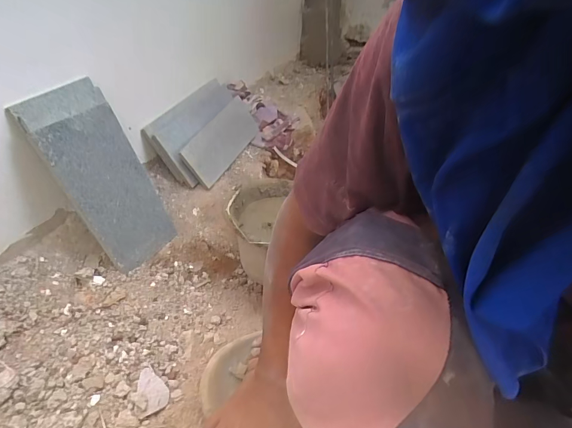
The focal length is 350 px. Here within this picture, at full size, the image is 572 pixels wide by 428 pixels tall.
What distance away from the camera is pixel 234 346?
0.551 meters

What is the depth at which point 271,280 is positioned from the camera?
1.458ft

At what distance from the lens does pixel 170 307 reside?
2.079 ft

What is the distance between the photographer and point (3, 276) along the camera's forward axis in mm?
587

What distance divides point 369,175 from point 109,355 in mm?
471

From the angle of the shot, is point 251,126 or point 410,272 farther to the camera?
point 251,126

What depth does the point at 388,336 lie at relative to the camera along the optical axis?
19.7 cm

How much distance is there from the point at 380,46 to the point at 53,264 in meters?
0.667

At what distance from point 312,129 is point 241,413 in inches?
35.57

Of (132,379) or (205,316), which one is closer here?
(132,379)

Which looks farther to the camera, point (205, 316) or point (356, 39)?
point (356, 39)

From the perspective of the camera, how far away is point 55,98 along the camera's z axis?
0.594 m

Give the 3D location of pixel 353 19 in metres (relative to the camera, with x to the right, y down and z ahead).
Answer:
(0.262, -0.753, 1.387)

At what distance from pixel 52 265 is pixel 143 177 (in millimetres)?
232

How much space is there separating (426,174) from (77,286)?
63.3 cm

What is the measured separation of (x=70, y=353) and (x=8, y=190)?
0.306m

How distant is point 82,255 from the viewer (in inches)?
26.29

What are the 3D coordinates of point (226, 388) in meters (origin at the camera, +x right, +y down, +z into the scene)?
(-0.088, 0.258, 0.508)

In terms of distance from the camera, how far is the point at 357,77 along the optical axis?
265 millimetres

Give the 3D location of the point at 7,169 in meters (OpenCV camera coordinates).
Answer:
(-0.476, -0.077, 0.586)

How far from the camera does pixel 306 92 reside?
4.441 feet

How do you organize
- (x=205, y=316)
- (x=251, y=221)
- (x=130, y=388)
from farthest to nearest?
(x=251, y=221) > (x=205, y=316) > (x=130, y=388)

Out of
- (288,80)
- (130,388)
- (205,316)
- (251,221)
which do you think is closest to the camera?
(130,388)
